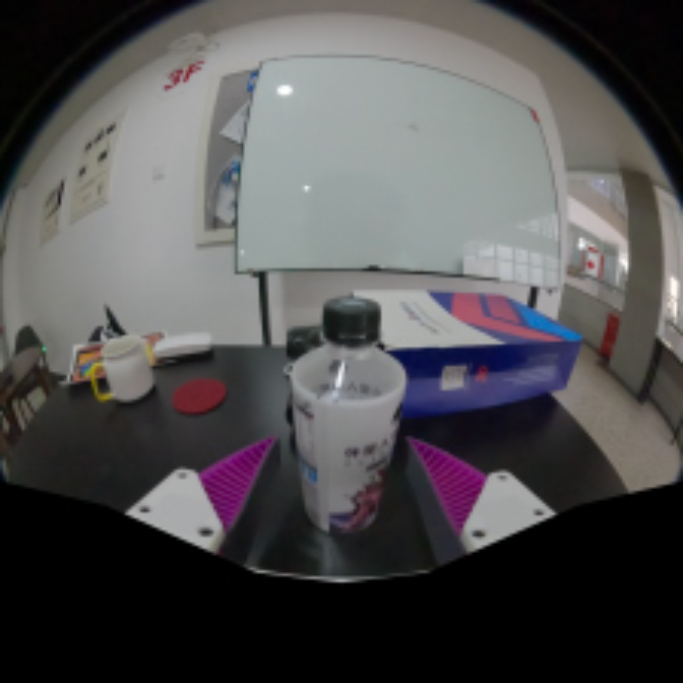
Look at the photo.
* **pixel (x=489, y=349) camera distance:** 32.5 centimeters
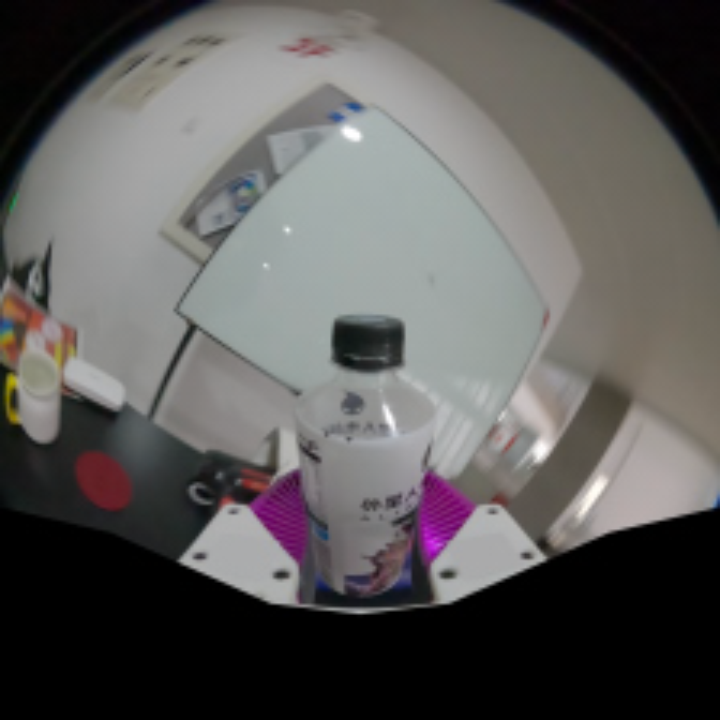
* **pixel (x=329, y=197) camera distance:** 68.1 centimeters
